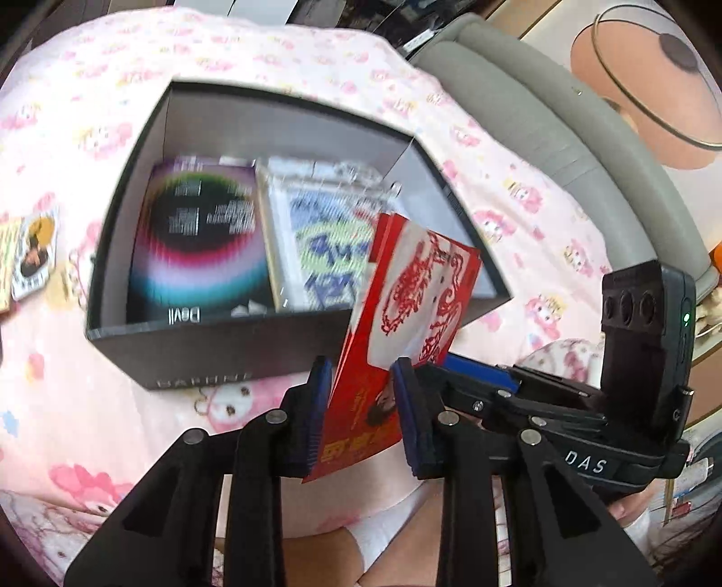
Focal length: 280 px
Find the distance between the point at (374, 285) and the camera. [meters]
About 0.099 m.
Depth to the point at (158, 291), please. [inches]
About 5.5 in.
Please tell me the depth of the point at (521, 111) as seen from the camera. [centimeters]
About 68.4 cm.
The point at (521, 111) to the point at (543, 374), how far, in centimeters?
About 96.7 cm.
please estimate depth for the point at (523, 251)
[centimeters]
About 42.5 cm.
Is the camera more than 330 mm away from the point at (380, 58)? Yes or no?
Yes.
